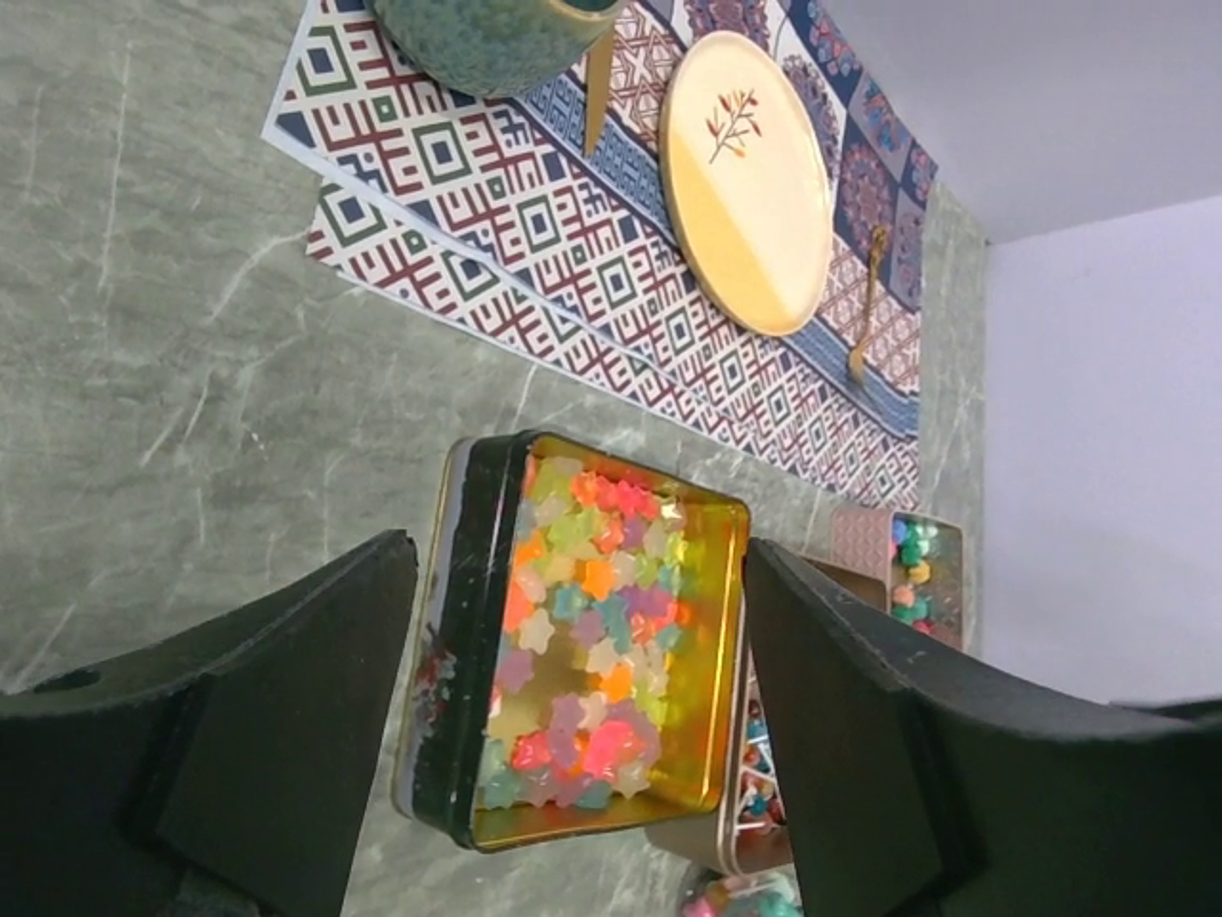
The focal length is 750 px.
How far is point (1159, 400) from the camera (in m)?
0.832
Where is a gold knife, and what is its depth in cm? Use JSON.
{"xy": [596, 90], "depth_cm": 41.9}
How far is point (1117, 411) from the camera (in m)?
0.858
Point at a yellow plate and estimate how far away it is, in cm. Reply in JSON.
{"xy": [749, 195], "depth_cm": 52.1}
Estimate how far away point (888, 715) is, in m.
0.075
